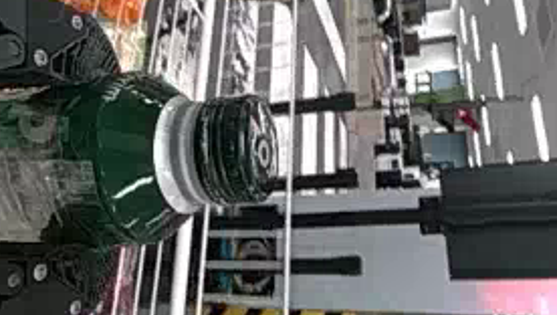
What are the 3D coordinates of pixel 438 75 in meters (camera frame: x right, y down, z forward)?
(3.515, -1.794, 9.652)

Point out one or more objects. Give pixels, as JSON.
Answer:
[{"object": "dark green bottle", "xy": [132, 162]}, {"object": "black cap", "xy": [237, 152]}]

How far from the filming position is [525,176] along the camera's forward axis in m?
1.216

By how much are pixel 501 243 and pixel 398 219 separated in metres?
0.281

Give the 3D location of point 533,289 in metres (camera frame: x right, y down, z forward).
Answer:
(1.026, 0.532, 1.756)

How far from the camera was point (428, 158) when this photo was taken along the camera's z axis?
9.344 meters

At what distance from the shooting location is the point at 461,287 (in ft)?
5.968

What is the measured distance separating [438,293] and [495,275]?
2.172 feet

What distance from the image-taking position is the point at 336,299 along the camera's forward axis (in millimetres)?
1951

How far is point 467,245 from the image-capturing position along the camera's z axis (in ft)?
3.984

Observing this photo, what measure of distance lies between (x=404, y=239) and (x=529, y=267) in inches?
31.63

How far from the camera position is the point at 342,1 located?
6.624 metres

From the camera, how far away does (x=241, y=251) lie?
2.162 m

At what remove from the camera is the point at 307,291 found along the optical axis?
200.9 centimetres
